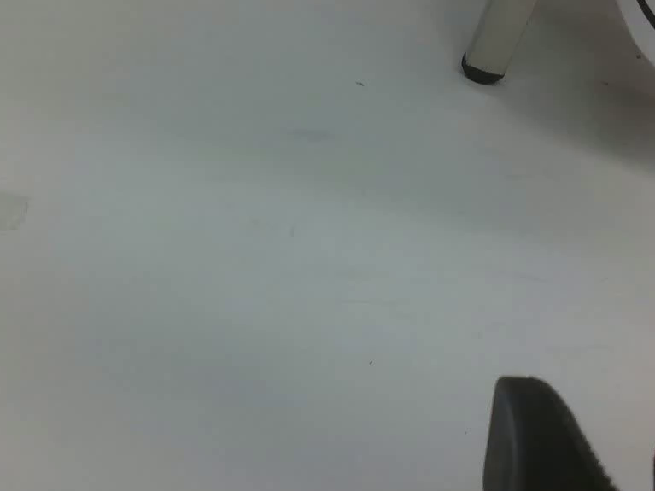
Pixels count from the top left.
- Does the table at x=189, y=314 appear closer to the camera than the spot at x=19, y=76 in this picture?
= Yes.
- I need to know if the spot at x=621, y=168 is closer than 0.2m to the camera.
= No.
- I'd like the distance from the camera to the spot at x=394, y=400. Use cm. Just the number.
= 25.0
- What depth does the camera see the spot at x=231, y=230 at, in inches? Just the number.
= 11.1
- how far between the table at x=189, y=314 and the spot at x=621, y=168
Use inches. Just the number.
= 8.9
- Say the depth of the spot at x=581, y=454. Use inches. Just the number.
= 3.7
